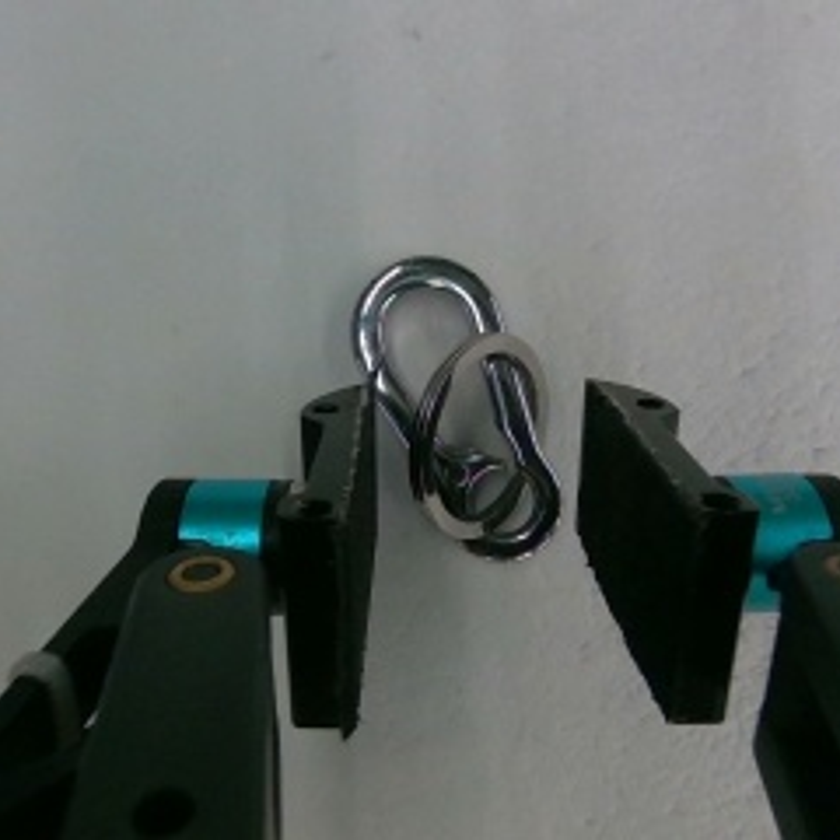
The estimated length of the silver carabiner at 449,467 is five centimetres.
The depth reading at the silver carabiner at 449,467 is twelve centimetres.
